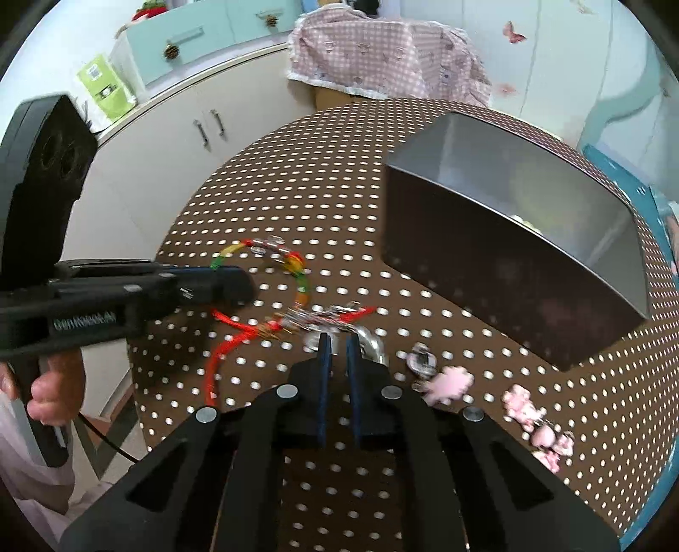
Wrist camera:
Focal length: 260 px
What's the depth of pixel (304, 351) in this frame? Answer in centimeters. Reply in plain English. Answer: Pixel (304, 351) lies at roughly 13.2 centimeters from the camera.
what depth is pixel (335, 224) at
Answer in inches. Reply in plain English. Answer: The distance from the camera to pixel (335, 224) is 7.1 inches.
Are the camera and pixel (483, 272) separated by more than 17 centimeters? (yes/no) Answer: No
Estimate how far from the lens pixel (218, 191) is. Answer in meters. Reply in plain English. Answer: Relative to the camera, pixel (218, 191) sits at a depth of 0.223 meters.
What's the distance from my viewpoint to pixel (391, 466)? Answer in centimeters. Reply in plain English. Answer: Looking through the camera, pixel (391, 466) is about 9.4 centimeters away.
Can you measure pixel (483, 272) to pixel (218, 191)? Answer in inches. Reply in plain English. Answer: Taking depth into account, pixel (483, 272) and pixel (218, 191) are 9.0 inches apart.
